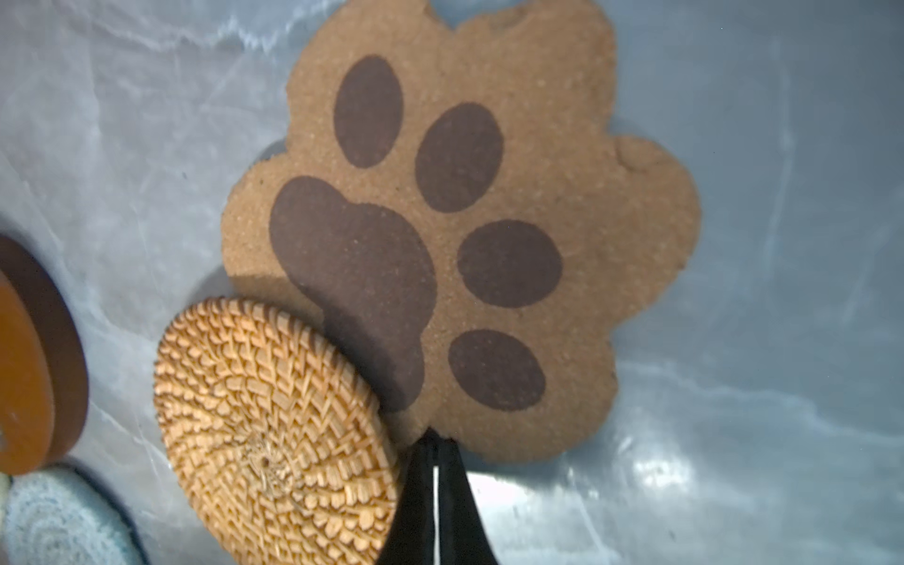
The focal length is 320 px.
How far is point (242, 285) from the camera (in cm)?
10.4
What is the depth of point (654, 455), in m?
0.081
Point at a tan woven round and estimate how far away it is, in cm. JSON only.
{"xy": [280, 452], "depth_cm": 10.2}
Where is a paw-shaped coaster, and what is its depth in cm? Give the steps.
Location: (453, 224)
Endpoints: (291, 116), (650, 303)
Apparent span = √((650 - 291)² + (303 - 116)²) = 405 px
Physical span ≈ 10.6 cm
Distance = focal length × physical span / apparent span = 320 × 10.6 / 405 = 8.4 cm
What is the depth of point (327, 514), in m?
0.097
